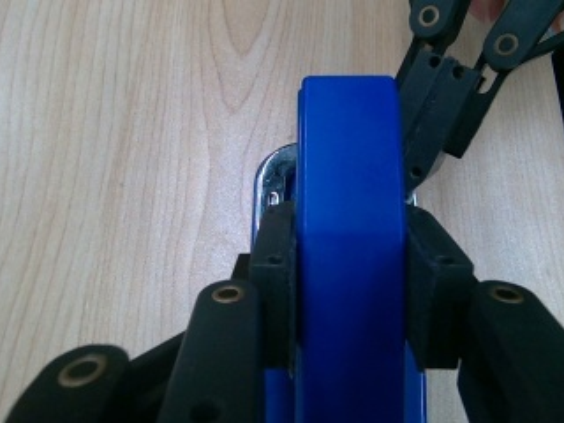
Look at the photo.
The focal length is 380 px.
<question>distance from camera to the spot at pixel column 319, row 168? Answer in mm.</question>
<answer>around 75 millimetres</answer>
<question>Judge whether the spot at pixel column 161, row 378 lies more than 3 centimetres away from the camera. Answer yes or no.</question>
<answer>yes</answer>
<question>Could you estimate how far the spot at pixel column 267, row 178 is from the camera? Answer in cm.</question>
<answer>around 11.2 centimetres</answer>
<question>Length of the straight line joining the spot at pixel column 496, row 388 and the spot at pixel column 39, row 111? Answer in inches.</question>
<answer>around 7.1 inches</answer>
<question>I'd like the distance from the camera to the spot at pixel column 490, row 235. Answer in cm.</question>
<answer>around 13.5 centimetres</answer>
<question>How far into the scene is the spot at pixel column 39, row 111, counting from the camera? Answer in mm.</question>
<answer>around 160 millimetres</answer>
